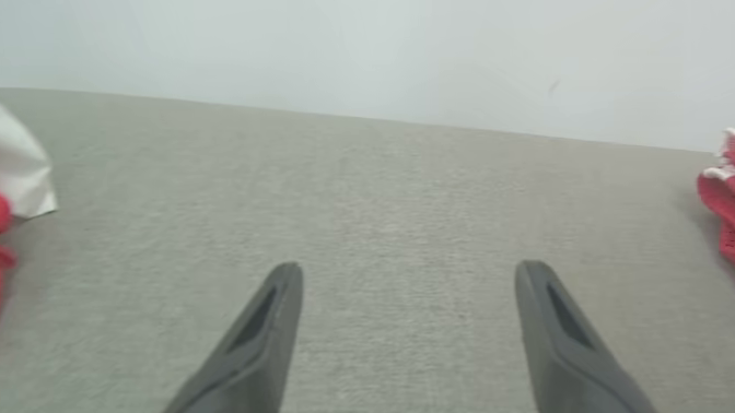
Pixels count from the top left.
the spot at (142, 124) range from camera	38 cm
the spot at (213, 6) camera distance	56 cm
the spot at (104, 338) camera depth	21 cm
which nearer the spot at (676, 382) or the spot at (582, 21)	the spot at (676, 382)
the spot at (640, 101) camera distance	62 cm
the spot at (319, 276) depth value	24 cm
